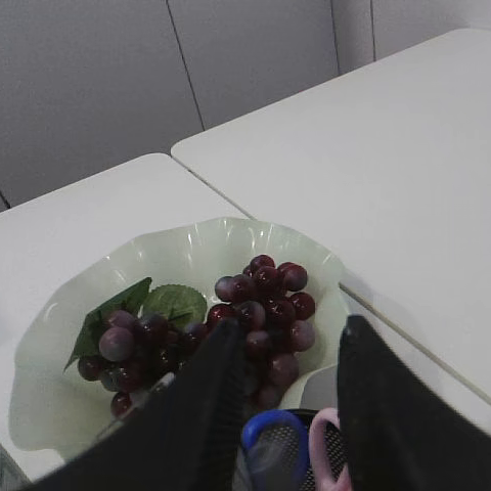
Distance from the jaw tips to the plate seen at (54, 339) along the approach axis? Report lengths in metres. 0.186 m
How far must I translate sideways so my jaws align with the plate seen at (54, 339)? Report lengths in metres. 0.156 m left
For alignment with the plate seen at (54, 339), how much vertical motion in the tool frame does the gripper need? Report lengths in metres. 0.140 m down
